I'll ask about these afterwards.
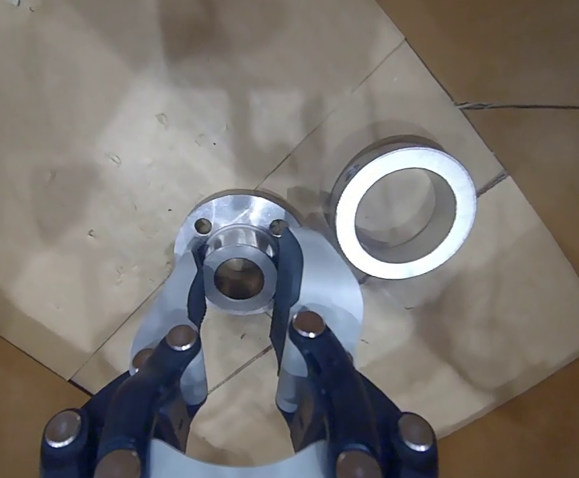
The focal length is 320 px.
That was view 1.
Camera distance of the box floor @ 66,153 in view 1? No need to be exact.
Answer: 123 millimeters
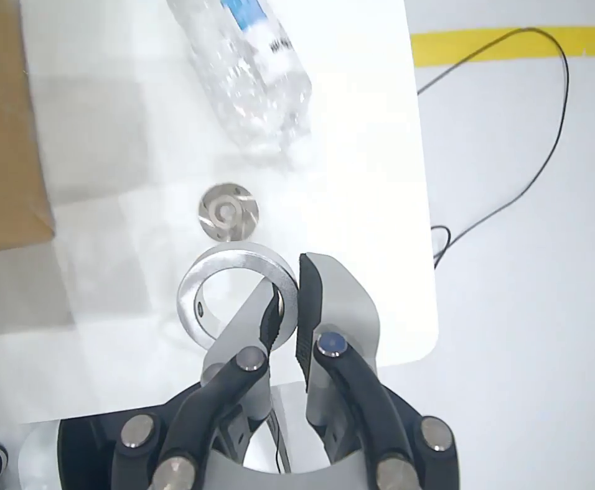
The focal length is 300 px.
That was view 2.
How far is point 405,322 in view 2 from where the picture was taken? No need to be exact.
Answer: 321 millimeters
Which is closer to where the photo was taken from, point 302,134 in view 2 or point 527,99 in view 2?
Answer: Point 302,134 in view 2
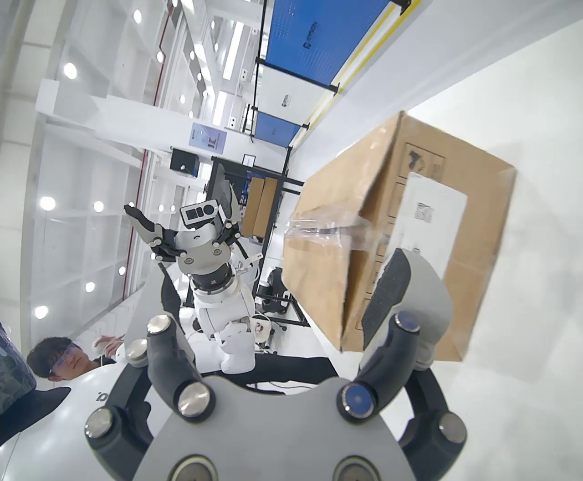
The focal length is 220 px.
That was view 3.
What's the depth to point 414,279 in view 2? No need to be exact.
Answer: 317 millimeters
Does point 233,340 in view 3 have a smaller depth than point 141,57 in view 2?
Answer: No
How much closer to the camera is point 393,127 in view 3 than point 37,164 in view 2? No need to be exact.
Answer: 75 millimeters
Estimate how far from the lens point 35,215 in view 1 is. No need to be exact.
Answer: 133 millimeters
